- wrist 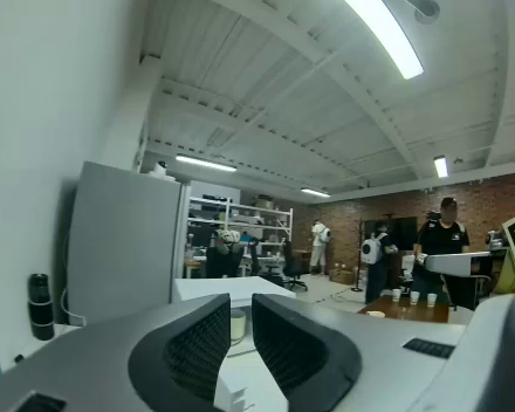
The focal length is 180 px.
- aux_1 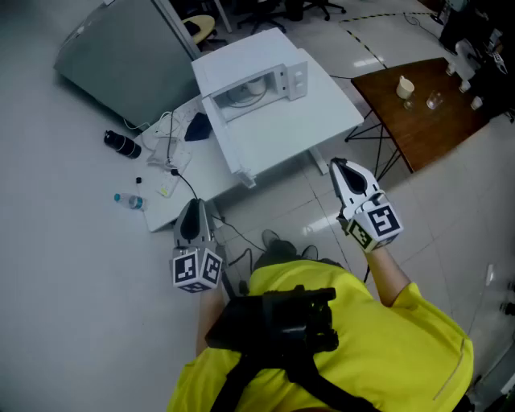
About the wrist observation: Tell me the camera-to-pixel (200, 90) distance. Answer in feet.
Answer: 6.1 feet
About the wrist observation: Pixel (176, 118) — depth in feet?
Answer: 8.1 feet
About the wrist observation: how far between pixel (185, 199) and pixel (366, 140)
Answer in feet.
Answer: 10.2 feet
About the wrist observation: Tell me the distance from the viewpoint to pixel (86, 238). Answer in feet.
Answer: 1.8 feet
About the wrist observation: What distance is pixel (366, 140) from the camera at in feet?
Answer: 8.9 feet
